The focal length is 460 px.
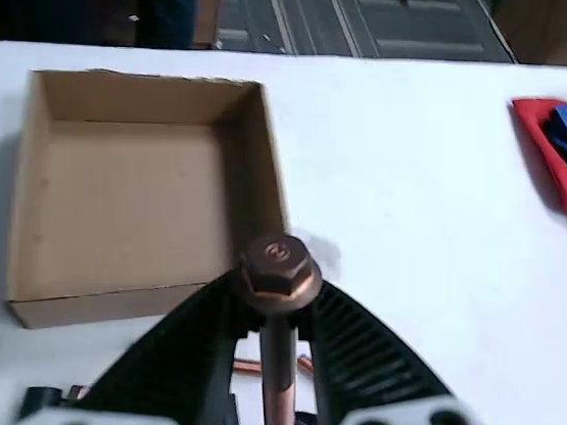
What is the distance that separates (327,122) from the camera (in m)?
0.432

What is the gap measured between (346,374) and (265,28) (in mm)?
1612

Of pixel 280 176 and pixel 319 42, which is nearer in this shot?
pixel 280 176

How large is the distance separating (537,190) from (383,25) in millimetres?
1469

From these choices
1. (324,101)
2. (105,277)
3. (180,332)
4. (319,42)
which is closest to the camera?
(180,332)

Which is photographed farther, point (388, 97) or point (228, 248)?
point (388, 97)

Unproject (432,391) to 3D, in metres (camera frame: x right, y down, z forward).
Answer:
(0.028, 0.033, 0.086)

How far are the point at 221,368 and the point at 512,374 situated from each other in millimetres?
324

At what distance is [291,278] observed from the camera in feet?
0.373

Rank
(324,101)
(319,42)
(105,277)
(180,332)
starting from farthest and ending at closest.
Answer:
(319,42), (324,101), (105,277), (180,332)

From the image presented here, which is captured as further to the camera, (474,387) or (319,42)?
(319,42)

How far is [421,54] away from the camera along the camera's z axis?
5.616 feet

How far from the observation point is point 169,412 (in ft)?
0.264

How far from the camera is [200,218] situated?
0.353 m

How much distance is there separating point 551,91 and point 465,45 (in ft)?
4.672

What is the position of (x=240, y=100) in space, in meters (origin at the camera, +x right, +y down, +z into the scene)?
(-0.034, -0.090, 0.372)

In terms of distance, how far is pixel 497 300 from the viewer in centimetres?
37.7

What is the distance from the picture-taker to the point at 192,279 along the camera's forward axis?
12.80 inches

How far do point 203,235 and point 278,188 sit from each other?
66 mm

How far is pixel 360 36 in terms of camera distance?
1.673 m

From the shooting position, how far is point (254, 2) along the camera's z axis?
5.299 feet

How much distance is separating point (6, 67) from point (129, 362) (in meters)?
0.371

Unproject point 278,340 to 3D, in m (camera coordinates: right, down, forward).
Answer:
(-0.001, 0.035, 0.127)
